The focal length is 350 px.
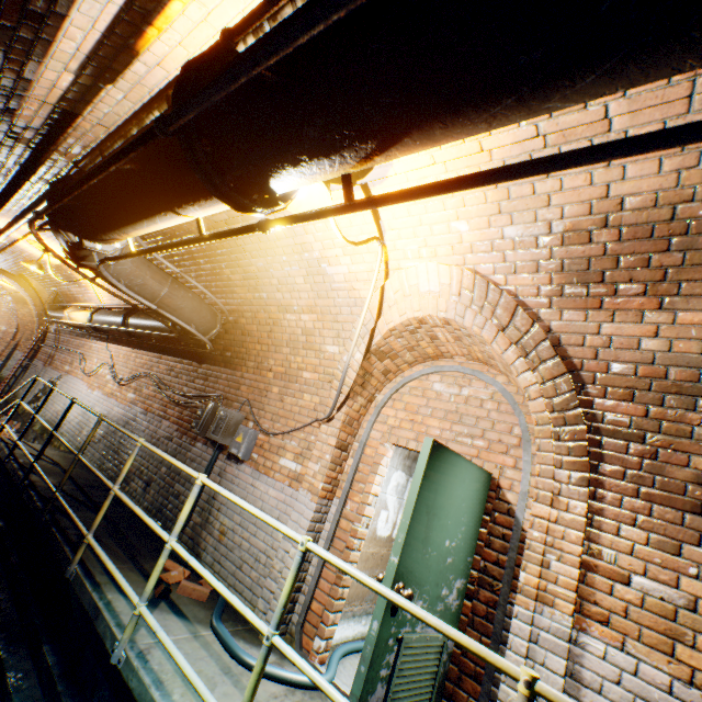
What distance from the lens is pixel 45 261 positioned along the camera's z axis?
8.91m

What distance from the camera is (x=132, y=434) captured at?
386 cm

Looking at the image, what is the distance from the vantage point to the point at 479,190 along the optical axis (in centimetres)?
249

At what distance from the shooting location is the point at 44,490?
191 inches

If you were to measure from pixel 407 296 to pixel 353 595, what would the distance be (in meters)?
3.51

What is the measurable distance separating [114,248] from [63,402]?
359 inches

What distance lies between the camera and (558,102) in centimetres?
81

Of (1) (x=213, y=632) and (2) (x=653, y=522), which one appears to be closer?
(2) (x=653, y=522)

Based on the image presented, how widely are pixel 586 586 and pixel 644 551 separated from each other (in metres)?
0.44

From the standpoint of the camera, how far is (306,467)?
162 inches

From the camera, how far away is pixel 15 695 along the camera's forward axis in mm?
2863

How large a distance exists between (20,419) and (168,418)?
792 cm

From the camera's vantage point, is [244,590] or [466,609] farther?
[244,590]

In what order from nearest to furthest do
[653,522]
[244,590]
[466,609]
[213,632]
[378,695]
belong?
[378,695] < [653,522] < [466,609] < [213,632] < [244,590]

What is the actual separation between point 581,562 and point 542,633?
541 mm

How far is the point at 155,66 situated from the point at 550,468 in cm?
401

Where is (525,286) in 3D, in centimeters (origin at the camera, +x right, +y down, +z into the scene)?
(134, -49, 270)

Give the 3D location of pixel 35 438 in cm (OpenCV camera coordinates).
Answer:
(-816, 226, 908)

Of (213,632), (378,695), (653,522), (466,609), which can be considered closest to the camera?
(378,695)

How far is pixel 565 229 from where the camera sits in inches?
93.0

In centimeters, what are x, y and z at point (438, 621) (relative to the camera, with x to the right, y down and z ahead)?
(40, 123, 160)

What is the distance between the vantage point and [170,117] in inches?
46.4

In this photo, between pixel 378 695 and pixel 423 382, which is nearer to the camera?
pixel 378 695
